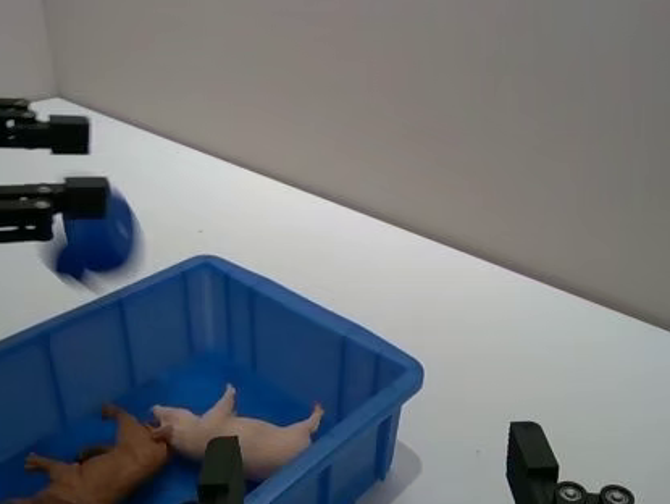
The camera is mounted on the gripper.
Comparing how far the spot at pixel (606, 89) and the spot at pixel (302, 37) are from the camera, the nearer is the spot at pixel (606, 89).
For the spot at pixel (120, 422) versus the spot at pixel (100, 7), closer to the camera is the spot at pixel (120, 422).
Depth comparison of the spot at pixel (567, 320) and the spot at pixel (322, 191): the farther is the spot at pixel (322, 191).
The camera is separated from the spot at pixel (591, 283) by 53 centimeters.
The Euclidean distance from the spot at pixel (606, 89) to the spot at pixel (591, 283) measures 16 centimeters.
